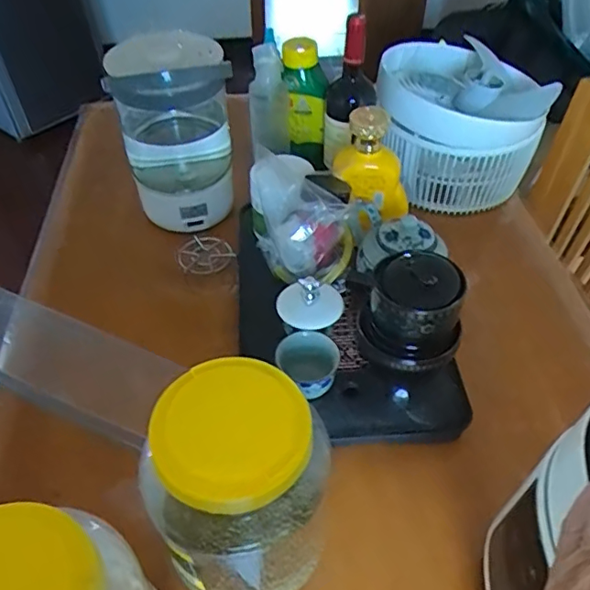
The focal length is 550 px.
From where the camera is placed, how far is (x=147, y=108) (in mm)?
788

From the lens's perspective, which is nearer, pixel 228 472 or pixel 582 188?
pixel 228 472

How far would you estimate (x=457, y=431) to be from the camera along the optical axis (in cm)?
62.3

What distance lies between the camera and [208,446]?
1.288 ft

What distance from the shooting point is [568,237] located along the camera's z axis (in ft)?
3.678

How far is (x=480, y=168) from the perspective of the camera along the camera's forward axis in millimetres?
843

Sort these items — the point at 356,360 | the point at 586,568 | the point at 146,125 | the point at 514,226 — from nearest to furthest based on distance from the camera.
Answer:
1. the point at 586,568
2. the point at 356,360
3. the point at 146,125
4. the point at 514,226

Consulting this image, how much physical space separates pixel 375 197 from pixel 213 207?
0.874ft

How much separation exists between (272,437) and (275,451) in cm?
1.0

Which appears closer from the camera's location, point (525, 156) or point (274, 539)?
point (274, 539)

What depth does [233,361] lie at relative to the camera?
0.449 m

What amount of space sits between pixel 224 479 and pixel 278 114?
62.4 centimetres

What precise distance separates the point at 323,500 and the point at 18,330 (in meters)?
0.468

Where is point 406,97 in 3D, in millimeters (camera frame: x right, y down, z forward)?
(183, -325, 906)

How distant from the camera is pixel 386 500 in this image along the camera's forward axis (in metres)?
0.549

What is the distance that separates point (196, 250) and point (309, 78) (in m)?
0.318

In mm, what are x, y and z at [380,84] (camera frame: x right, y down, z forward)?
(139, -340, 892)

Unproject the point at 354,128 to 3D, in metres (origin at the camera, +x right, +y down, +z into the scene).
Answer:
(0.074, -0.209, 0.694)

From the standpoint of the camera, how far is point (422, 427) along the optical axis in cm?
61.7

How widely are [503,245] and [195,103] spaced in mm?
555

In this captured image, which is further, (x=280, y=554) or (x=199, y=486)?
(x=280, y=554)

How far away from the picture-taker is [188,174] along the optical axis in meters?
0.894

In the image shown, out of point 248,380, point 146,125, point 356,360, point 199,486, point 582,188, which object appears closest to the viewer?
point 199,486
